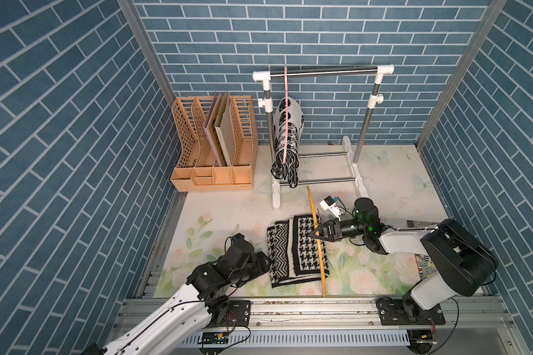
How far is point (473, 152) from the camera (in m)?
0.892
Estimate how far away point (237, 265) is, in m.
0.629
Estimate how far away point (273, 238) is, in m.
0.881
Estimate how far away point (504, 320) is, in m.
0.742
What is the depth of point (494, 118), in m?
0.805
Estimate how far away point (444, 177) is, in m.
1.079
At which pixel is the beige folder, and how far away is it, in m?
(225, 131), 0.896 m
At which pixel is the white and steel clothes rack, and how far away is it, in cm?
(358, 178), 105.2 cm
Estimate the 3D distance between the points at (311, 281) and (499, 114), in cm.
83.3
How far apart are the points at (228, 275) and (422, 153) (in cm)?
112.3
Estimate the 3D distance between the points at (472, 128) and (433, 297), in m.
0.655
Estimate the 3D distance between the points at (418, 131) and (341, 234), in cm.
79.7
